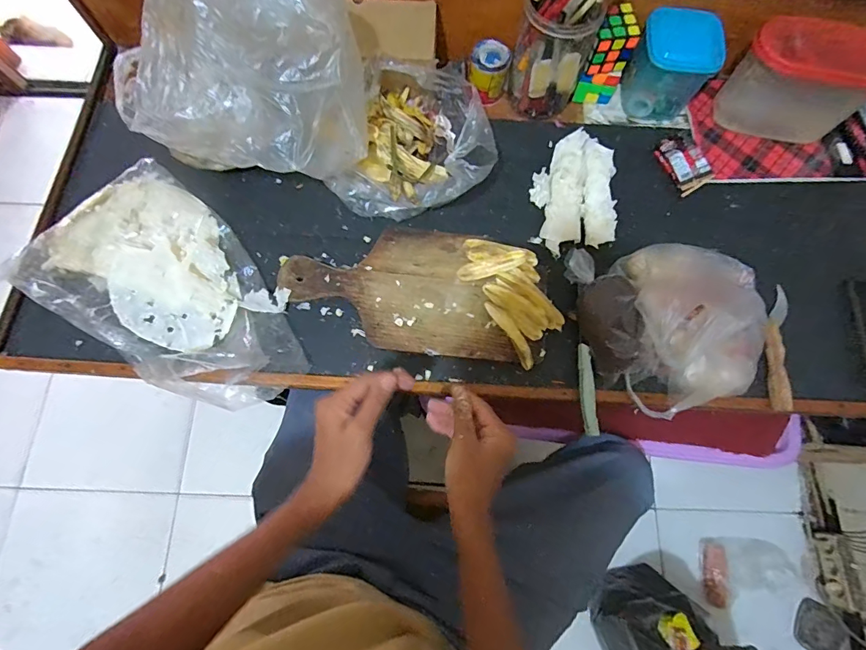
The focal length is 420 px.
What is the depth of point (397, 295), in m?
0.536
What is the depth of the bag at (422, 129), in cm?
56.3
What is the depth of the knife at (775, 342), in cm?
53.3
